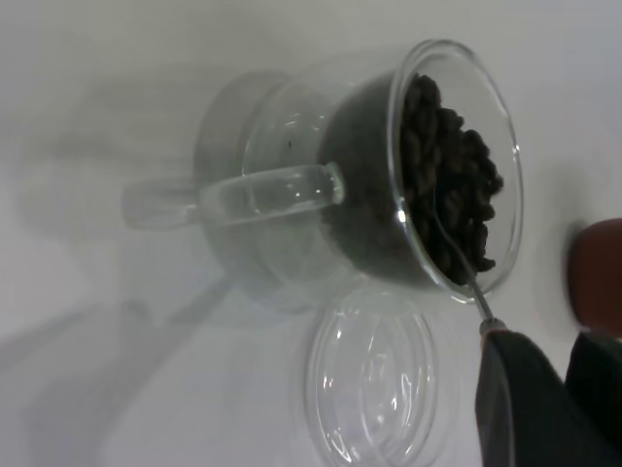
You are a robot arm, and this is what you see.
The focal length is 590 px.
how far away is the point at (584, 190) from the camera in this shot
(in centimeters) Just the number.
Answer: 51.5
Depth to the beans at (451, 185), please. (in centimeters) Just the number.
Answer: 21.3
Estimate the distance from the camera to the coffee cup at (320, 185). (in centimeters) Just the number.
Answer: 17.9
Ranking the point at (493, 285) and the point at (432, 314) by distance from the camera, which comes out farther?
Answer: point at (432, 314)
Find how much deeper the point at (535, 153) is than the point at (499, 114) in this image. (in centimeters) Just the number.
Answer: 21.2
Give me the direct distance from the beans at (451, 185) to the coffee cup at (320, 185). (in centimeters) Just the number.
Answer: 5.8
